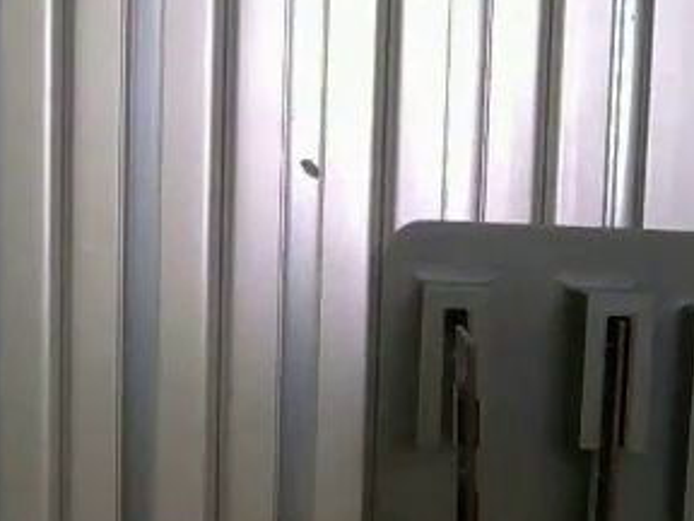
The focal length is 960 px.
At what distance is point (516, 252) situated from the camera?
0.738 feet

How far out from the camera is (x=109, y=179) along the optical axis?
9.46 inches

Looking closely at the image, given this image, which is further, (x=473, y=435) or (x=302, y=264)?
(x=302, y=264)

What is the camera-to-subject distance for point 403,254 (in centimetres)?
22.7

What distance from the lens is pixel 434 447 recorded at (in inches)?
8.90

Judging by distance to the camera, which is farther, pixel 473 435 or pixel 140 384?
pixel 140 384

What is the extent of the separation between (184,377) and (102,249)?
0.038 meters

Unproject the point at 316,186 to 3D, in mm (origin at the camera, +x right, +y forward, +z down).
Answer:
(-7, 239, -18)

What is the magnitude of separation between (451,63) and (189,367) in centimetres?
9.9

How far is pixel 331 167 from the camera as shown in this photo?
237 millimetres

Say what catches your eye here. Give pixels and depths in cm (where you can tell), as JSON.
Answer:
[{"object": "ram", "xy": [463, 440]}, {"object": "grey holder", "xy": [538, 278], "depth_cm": 22.4}]

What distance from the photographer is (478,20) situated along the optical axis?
236 millimetres

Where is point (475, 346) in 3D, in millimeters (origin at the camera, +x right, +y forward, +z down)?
(30, 219, 20)

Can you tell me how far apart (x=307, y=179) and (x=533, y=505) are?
3.82 inches

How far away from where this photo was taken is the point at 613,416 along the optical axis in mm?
209

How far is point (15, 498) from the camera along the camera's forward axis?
24.2 centimetres

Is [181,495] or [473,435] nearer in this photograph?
[473,435]

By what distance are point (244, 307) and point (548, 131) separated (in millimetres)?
87
